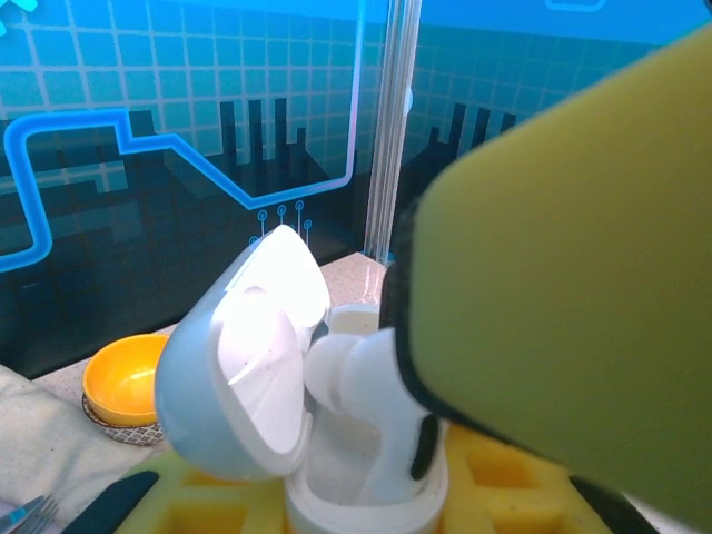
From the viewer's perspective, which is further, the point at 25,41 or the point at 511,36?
the point at 511,36

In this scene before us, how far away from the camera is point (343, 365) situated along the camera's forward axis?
0.062 metres

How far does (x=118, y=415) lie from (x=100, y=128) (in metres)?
0.302

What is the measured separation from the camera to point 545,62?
1.904ft

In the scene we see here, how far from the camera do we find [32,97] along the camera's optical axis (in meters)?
0.414

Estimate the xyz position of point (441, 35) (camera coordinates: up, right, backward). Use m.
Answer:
(0.360, 0.133, -0.670)

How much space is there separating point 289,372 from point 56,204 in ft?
1.684

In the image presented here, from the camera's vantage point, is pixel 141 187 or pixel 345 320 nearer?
pixel 345 320

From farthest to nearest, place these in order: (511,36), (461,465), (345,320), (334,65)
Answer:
(334,65) > (511,36) > (345,320) > (461,465)

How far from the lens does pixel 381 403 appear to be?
2.18 inches

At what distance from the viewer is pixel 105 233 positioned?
0.510 m

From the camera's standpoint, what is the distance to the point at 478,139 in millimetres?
680

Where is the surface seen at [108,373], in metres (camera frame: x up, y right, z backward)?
(-0.109, -0.251, -0.436)

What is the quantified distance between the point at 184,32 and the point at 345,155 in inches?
12.70

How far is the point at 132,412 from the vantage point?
1.375 ft

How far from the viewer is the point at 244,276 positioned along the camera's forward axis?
6.6cm

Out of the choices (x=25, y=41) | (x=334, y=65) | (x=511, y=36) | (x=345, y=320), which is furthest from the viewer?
(x=334, y=65)

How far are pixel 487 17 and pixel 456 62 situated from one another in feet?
0.244

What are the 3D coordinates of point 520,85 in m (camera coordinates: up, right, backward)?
(0.258, 0.234, -0.612)

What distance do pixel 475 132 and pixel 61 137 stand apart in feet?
1.812

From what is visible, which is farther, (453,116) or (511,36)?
(453,116)

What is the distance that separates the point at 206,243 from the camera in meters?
0.616

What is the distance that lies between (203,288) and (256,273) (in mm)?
610
